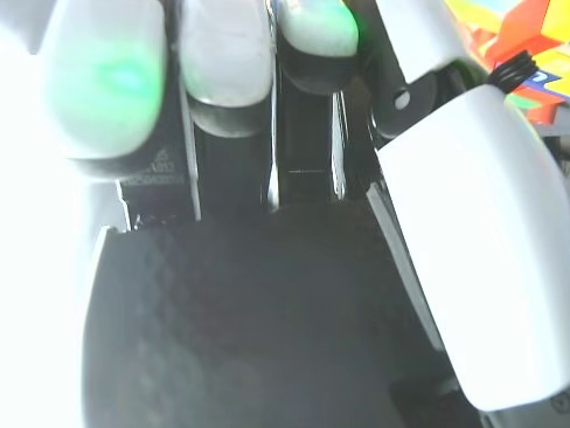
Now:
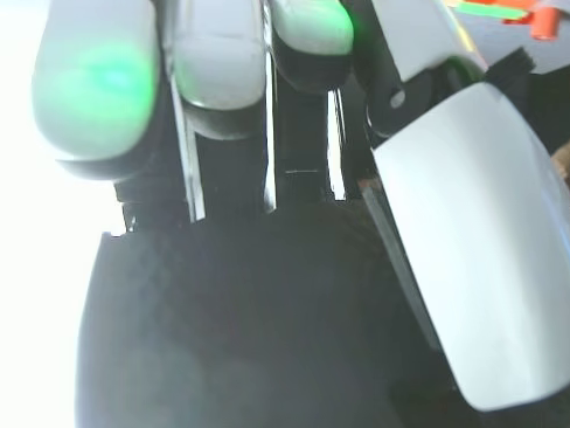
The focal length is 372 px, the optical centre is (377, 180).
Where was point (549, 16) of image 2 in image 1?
[551, 105]
